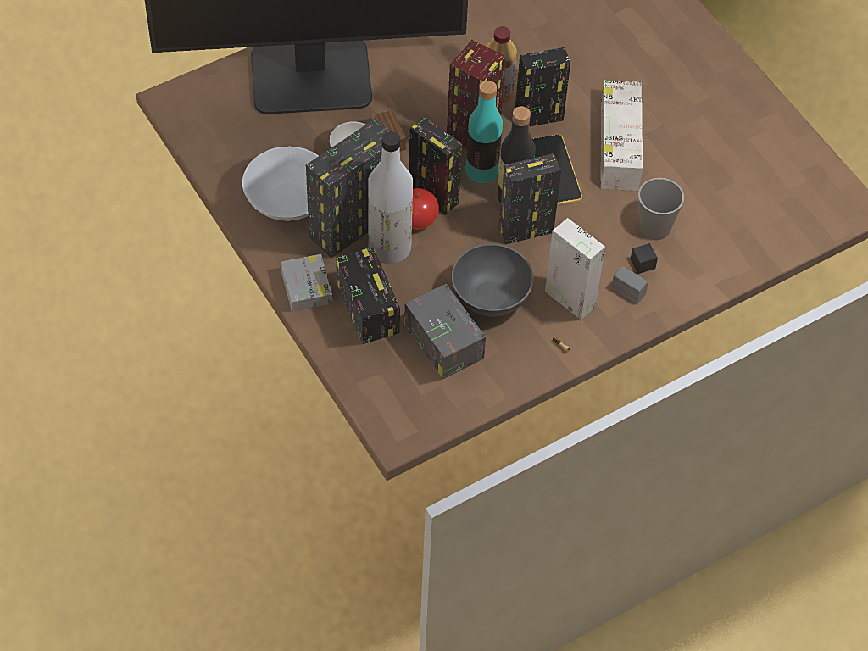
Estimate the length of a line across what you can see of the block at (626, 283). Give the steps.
True size ≈ 6.4 cm
Opposite edges: (613, 275), (645, 294)
Size in pixels = √((645 − 613)² + (294 − 275)²) = 37 px
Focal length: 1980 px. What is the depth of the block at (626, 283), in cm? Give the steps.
Depth = focal length × true size / size in pixels = 1980 × 6.4 / 37 = 342.5 cm
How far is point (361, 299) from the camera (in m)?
3.350
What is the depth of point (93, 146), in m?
4.537
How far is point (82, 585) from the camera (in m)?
3.920
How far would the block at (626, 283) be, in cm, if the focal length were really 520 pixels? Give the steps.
Depth = focal length × true size / size in pixels = 520 × 6.4 / 37 = 89.9 cm
